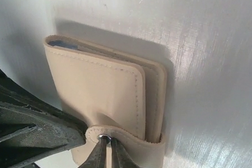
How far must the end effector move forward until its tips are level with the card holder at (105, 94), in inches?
0.5

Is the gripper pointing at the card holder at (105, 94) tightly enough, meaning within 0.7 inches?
No

